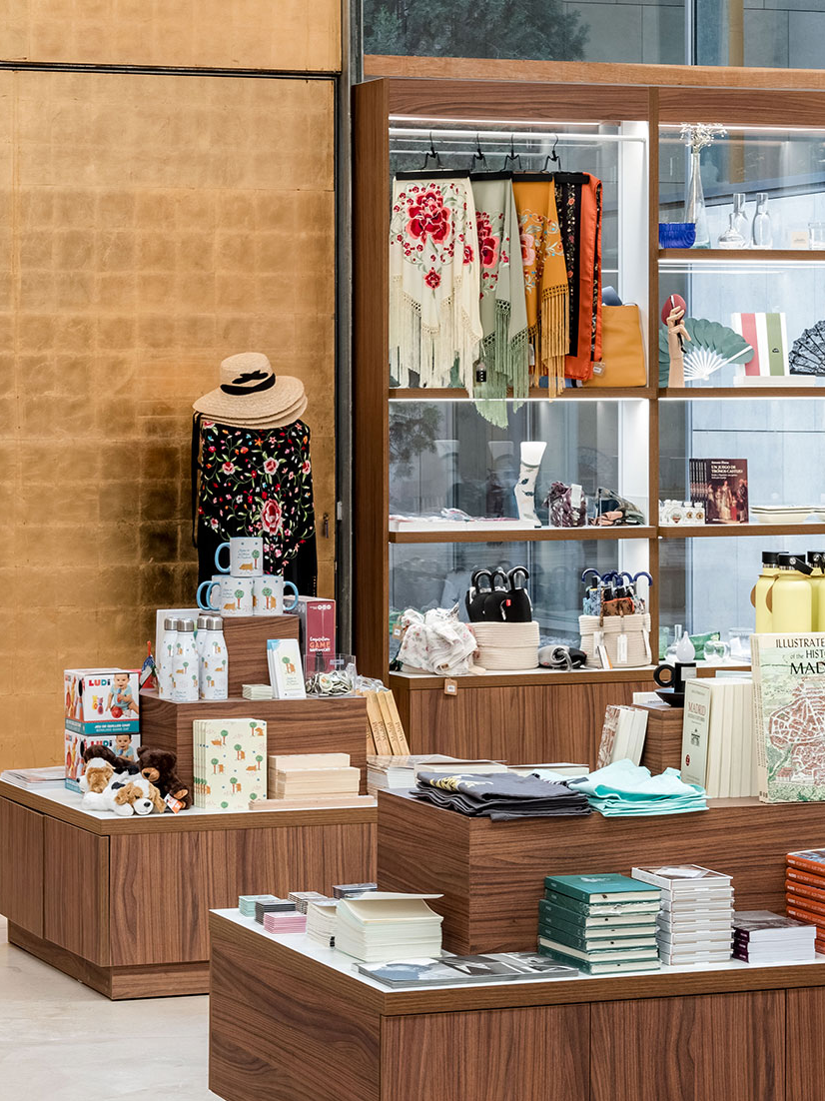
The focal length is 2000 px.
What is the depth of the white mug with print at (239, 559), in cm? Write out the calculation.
Endpoints: (214, 556), (263, 556)
True size ≈ 15.2 cm
Size in the image = 263 − 214 = 49 px
Depth = focal length × true size / size in the image = 2000 × 15.2 / 49 = 620.4 cm
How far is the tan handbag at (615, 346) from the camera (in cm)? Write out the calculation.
Endpoints: (617, 305), (616, 388)
True size ≈ 34.0 cm
Size in the image = √((617 − 616)² + (388 − 305)²) = 83 px
Depth = focal length × true size / size in the image = 2000 × 34.0 / 83 = 819.3 cm
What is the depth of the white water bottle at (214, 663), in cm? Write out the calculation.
Endpoints: (211, 615), (214, 700)
True size ≈ 25.5 cm
Size in the image = √((214 − 211)² + (700 − 615)²) = 85 px
Depth = focal length × true size / size in the image = 2000 × 25.5 / 85 = 600.0 cm
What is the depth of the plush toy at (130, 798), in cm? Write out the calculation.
Endpoints: (104, 798), (162, 798)
True size ≈ 16.2 cm
Size in the image = 162 − 104 = 58 px
Depth = focal length × true size / size in the image = 2000 × 16.2 / 58 = 558.6 cm
